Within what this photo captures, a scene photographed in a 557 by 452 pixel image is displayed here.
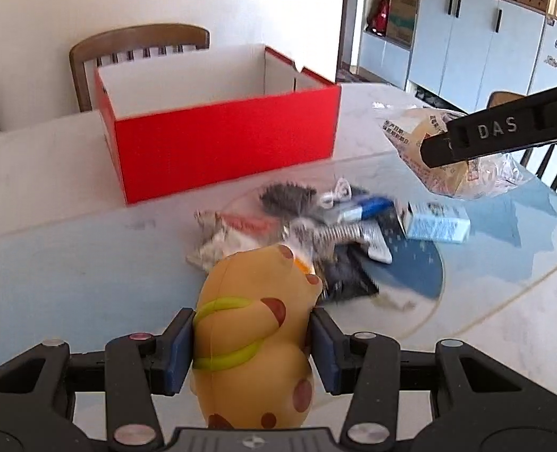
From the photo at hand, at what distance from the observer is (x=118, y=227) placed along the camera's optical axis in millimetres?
402

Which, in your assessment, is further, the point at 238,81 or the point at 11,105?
the point at 11,105

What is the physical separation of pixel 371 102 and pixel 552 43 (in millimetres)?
1705

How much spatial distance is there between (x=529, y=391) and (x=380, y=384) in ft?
0.109

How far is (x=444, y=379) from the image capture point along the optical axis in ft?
0.259

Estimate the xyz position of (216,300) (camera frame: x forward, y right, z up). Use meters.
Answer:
(0.130, -0.020, -0.025)

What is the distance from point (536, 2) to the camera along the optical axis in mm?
1687

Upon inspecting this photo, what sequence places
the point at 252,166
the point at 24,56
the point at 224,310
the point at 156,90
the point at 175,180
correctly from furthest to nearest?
the point at 24,56 > the point at 156,90 > the point at 252,166 > the point at 175,180 > the point at 224,310

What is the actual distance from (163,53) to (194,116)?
3.083ft

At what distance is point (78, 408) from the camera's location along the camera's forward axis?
0.793 ft

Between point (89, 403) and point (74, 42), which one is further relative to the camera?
point (74, 42)

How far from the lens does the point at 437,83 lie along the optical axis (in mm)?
2476

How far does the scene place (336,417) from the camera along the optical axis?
0.259m

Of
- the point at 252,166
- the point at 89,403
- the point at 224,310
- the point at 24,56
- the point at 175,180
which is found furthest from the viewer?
the point at 24,56

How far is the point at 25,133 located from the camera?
0.565 metres

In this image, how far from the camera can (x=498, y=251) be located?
0.413m

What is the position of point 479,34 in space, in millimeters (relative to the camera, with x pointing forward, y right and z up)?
(2008, 1249, 1157)

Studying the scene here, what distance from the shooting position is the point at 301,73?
1.760 ft

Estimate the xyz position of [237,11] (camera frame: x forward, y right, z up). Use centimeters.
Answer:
(121.5, -13.1, 73.2)

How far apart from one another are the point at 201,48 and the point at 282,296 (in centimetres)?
121.9

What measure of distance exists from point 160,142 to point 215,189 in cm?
9.4

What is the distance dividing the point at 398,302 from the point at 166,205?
0.269m

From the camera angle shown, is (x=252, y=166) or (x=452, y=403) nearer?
(x=452, y=403)
